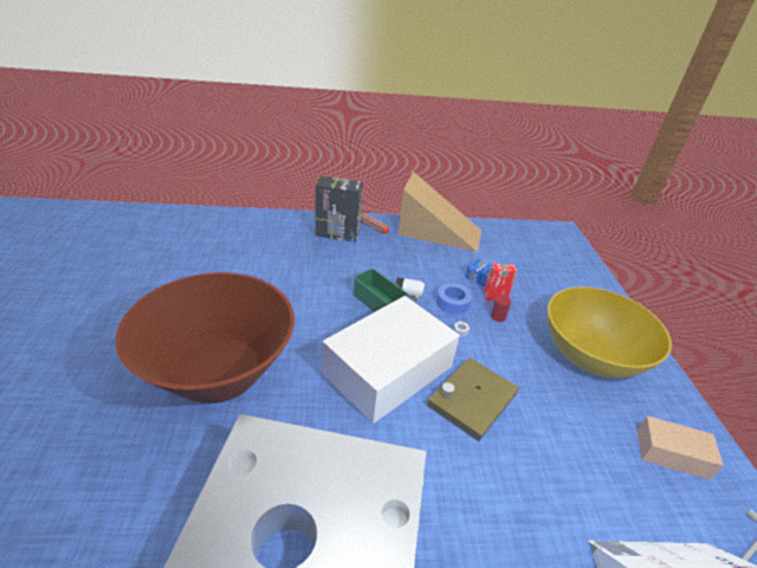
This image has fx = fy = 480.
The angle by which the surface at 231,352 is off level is 0 deg.
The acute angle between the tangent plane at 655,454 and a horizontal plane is 90 deg.
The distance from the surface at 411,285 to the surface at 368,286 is 6.6 centimetres.
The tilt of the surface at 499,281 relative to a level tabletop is 90 deg.
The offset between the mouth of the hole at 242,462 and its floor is 0.9 centimetres.
